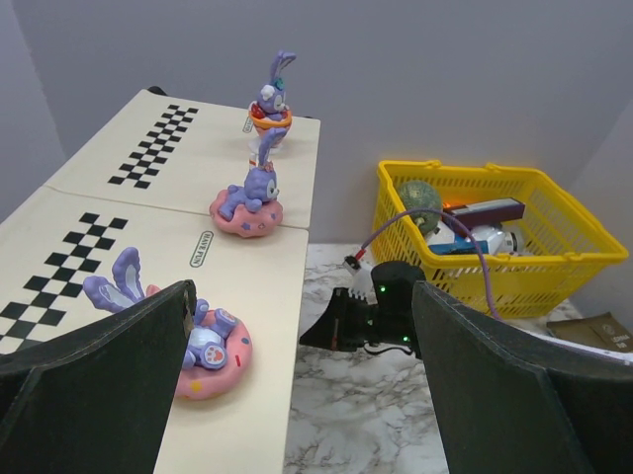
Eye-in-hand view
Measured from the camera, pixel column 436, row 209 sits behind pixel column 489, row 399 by 29.6 inches.
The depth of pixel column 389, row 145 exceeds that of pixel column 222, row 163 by 16.6 inches.
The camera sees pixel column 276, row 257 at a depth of 13.1 inches.
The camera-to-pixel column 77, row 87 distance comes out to 25.9 inches.
